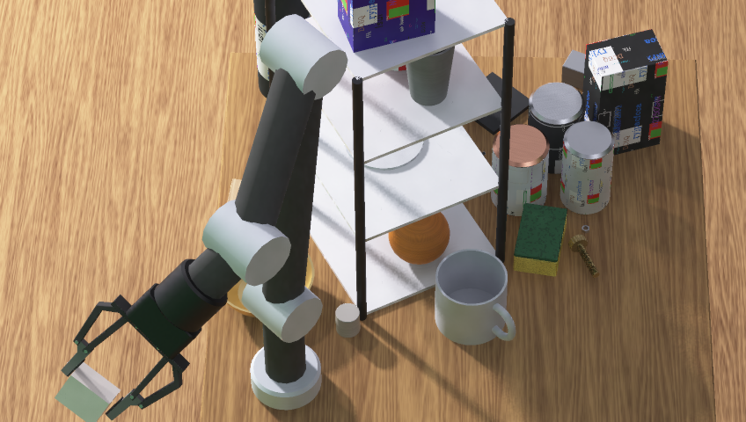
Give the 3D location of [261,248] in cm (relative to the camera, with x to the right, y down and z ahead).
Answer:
(-12.2, 4.1, 317.9)

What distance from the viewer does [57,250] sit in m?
4.72

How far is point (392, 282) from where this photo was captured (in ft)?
12.31

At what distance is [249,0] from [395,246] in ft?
4.66

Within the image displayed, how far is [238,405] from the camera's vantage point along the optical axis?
3639 mm

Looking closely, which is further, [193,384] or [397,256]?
[193,384]

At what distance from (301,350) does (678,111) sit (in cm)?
69.4

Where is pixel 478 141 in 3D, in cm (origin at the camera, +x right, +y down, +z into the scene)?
(14.2, -9.5, 391.2)

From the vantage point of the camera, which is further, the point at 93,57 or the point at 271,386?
the point at 93,57

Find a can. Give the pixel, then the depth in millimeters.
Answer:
(587,167), 3749 millimeters

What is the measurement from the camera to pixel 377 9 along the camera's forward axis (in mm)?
3353

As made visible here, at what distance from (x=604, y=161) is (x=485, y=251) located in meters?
0.21

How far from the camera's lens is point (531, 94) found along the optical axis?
3.82 m

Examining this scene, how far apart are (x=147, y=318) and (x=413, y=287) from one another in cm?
57.4

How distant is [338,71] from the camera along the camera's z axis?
10.605ft

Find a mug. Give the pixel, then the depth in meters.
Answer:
(472, 298), 3.738 meters

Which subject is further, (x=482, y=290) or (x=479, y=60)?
(x=479, y=60)

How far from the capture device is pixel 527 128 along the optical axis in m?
3.78

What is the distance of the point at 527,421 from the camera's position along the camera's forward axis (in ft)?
11.88
